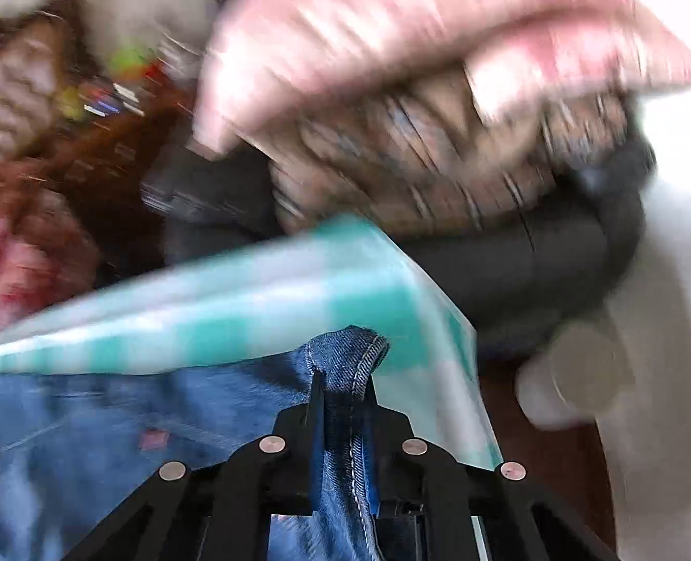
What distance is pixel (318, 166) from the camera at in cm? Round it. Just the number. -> 35
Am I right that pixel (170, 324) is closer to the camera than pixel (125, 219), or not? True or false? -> True
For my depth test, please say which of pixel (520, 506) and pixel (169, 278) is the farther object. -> pixel (169, 278)
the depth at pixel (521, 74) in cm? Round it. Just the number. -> 29
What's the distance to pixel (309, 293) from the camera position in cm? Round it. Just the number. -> 21
